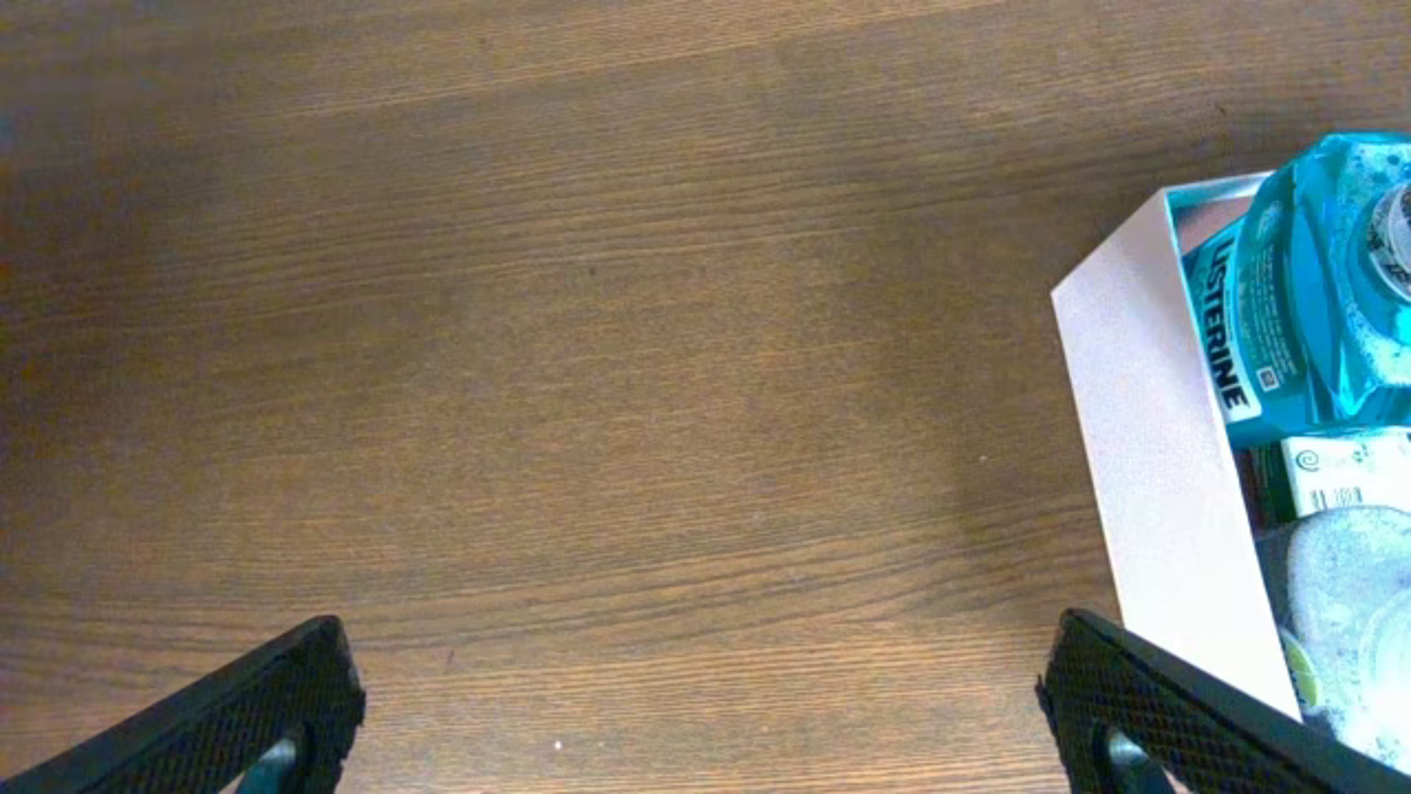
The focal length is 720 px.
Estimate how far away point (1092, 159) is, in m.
0.322
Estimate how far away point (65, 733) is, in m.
0.322
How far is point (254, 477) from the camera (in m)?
0.336
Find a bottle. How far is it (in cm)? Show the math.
Location: (1301, 274)
Endpoints: (1297, 159), (1297, 433)
Span in the image = 433 - 159 = 274 px
Physical span ≈ 7.4 cm
Distance from the camera = focal length · physical span / span in the image = 720 · 7.4 / 274 = 19.4 cm
